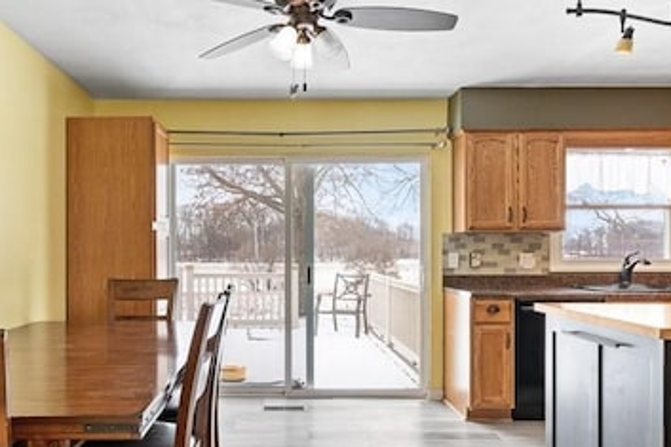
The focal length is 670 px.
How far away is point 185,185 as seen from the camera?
5317 millimetres

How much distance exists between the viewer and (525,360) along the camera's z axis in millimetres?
4743

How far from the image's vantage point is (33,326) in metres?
3.51

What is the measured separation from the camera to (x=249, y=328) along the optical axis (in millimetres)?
5366

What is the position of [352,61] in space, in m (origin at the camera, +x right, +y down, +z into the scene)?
(0.10, -1.02, 4.33)

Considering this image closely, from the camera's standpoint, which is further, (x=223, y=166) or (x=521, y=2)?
(x=223, y=166)

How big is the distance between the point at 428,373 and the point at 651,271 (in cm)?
187

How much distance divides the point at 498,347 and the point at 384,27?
2.73 m

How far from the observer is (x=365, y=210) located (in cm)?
543

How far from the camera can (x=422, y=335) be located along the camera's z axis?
5.40m

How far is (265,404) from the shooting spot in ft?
16.2

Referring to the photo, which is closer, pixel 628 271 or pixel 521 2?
pixel 521 2

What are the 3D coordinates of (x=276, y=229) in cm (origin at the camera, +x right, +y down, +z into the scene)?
(-48, 5, 534)

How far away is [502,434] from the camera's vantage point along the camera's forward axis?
4.32 m

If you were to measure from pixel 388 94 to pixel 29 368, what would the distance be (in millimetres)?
3681

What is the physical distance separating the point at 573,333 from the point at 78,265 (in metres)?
3.03

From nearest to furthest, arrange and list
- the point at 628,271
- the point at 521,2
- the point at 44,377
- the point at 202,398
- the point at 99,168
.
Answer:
the point at 44,377, the point at 202,398, the point at 521,2, the point at 99,168, the point at 628,271

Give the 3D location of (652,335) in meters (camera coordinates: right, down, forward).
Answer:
(1.10, 0.40, 2.45)

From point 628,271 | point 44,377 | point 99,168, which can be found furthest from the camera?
point 628,271

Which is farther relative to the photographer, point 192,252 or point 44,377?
point 192,252

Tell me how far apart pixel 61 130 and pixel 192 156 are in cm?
116

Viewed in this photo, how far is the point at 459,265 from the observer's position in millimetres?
5334

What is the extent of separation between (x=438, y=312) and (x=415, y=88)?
5.70 feet
